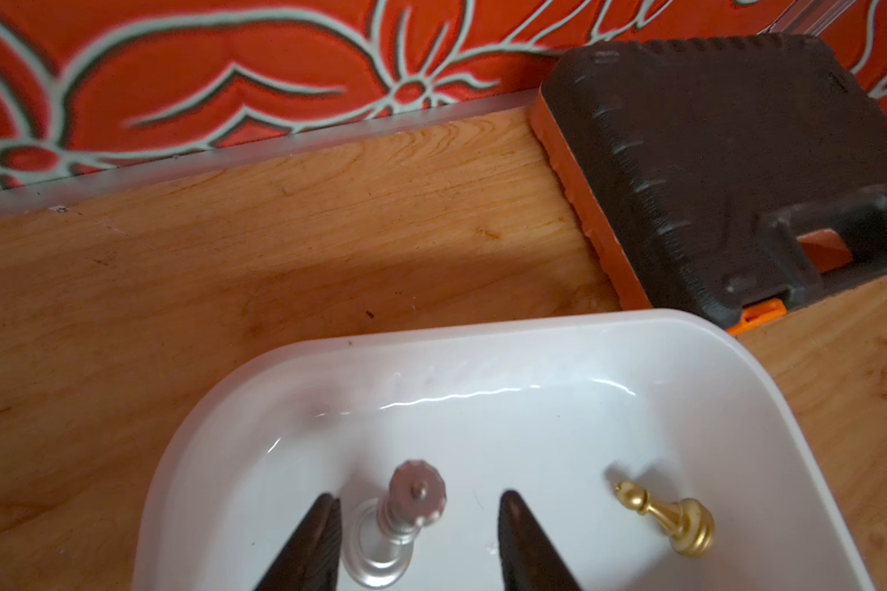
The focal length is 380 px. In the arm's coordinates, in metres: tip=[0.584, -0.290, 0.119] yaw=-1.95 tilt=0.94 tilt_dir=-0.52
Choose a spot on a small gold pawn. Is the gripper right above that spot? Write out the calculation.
Small gold pawn: pixel (684, 519)
Where the gripper would land: (380, 504)
Offset right in the picture ~ 0.144 m
Offset up in the picture ~ -0.006 m
Picture right, in the arm's axes = (cos(yaw), sin(yaw)) = (cos(-1.95), sin(-1.95)) = (-0.370, -0.929)
Picture up, in the arm's axes = (-sin(yaw), cos(yaw)) = (0.929, -0.370)
Move = offset right * picture right + offset up * picture up = 0.144 * (-0.370, -0.929) + (-0.006) * (0.929, -0.370) = (-0.059, -0.132) m
Target = tip + move = (0.584, -0.290) + (-0.059, -0.132) = (0.525, -0.422) m
Distance to move = sqrt((-0.059)**2 + (-0.132)**2) = 0.145 m
Lined up (within 0.02 m)? 0.145 >= 0.02, so no
